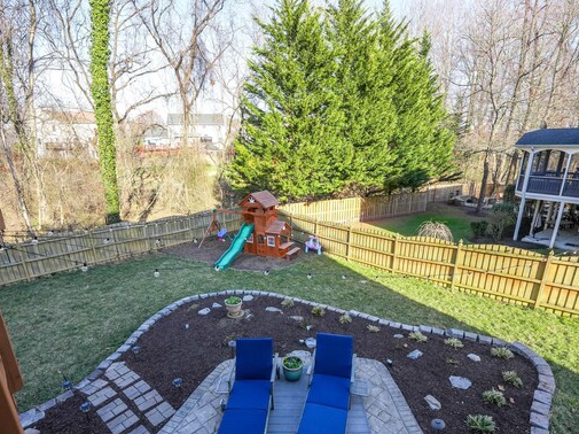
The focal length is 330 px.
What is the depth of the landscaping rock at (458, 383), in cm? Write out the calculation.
Edge pixels: (448, 380), (471, 384)
True span ≈ 40.5 cm
Span in pixels = sqrt((471 - 448)^2 + (384 - 380)^2) = 23 px
Depth = focal length * true span / span in pixels = 330 * 40.5 / 23 = 581.1 cm
